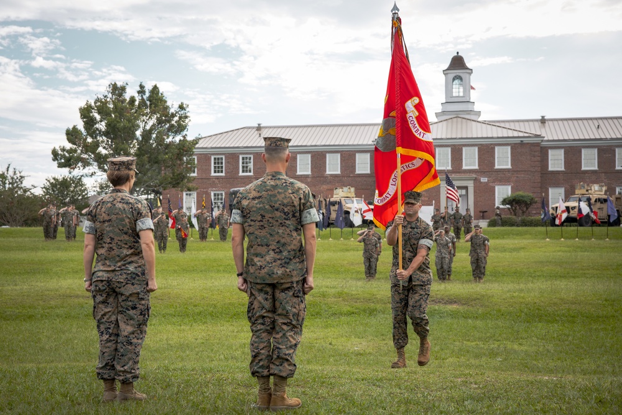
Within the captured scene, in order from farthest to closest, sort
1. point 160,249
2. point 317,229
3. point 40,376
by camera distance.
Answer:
point 317,229 → point 160,249 → point 40,376

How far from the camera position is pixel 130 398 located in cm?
646

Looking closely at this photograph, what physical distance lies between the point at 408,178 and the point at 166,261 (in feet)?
64.5

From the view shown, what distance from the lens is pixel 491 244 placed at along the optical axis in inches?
1404

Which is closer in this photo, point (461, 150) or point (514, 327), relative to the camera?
point (514, 327)

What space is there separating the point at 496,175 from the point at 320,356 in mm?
48912

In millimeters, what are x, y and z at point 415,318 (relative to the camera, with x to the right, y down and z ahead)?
(1380, 1458, 9047)

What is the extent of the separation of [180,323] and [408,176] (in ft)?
25.9

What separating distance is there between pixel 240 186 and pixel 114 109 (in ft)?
54.5

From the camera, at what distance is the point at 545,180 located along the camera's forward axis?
199 ft

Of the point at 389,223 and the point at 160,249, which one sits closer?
the point at 389,223

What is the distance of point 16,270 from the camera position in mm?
25234

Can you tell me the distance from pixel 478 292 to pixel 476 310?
2.24m

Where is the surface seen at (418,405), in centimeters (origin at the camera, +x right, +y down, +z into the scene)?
(100, 183, 635)

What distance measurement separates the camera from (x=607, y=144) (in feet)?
197

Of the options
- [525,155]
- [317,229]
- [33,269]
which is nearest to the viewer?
[33,269]

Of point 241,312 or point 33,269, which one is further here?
point 33,269

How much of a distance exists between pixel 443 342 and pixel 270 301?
8035 mm

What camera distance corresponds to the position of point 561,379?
817 cm

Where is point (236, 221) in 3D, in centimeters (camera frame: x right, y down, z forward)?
(-70, 13, 645)

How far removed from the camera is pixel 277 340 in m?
6.20

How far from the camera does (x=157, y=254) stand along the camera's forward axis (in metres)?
32.1

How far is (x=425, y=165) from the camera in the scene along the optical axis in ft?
33.4
